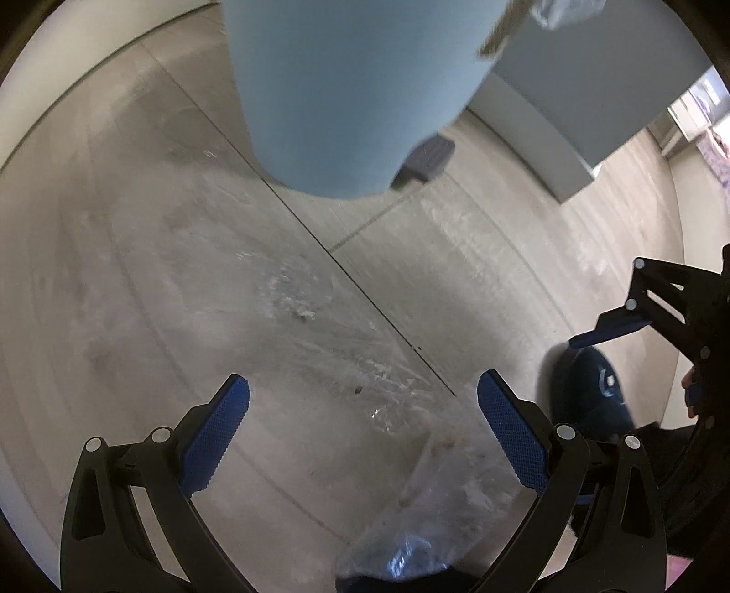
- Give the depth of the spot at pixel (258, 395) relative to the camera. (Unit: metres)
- About 0.173 m.
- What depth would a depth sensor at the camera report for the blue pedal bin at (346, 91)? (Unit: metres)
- About 0.117 m.
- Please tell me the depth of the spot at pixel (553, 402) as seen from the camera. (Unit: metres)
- It's 0.229 m away.
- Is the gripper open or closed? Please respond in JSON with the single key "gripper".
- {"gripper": "open"}
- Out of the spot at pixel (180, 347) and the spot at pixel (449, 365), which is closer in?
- The spot at pixel (180, 347), I think.
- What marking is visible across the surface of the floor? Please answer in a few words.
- Dark, straight seam lines
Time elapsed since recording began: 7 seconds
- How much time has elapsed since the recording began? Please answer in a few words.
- 7 seconds
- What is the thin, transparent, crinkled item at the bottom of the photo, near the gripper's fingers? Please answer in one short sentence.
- It is a clear plastic bag or sheet.
